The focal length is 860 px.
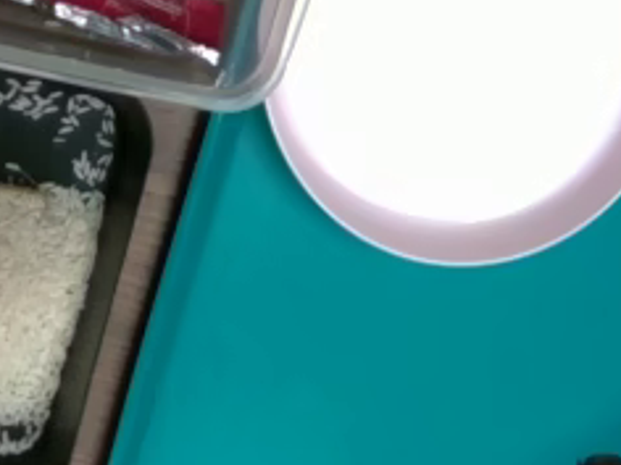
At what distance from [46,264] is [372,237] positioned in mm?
141

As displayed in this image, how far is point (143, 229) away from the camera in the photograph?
36.6cm

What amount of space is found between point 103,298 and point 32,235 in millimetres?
41

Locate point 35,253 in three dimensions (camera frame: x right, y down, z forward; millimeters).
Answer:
(-118, 9, 353)

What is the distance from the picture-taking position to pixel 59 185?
0.35 m

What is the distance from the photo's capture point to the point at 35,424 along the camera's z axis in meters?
0.37

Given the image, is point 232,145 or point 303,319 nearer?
point 232,145

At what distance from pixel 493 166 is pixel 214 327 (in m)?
0.14

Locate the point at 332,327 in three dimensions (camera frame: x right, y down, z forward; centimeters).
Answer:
(0.8, 4.3, 40.0)

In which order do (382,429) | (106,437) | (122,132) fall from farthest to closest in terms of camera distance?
1. (382,429)
2. (106,437)
3. (122,132)

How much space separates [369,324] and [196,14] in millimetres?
166

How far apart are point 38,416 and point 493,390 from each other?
0.21 metres

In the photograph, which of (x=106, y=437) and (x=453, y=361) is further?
(x=453, y=361)

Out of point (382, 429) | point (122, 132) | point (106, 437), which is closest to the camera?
point (122, 132)

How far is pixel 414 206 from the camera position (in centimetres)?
39.4

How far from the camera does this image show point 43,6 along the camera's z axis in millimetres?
310

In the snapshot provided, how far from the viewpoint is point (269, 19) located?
10.75 inches

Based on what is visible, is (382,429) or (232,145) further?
(382,429)

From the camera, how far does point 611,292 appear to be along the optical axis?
1.429ft

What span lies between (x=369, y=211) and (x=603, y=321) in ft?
0.44

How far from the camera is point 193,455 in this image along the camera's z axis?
1.294 ft

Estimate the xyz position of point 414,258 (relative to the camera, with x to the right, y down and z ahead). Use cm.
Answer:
(4.3, 1.1, 38.7)

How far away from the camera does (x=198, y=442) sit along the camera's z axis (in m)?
0.39
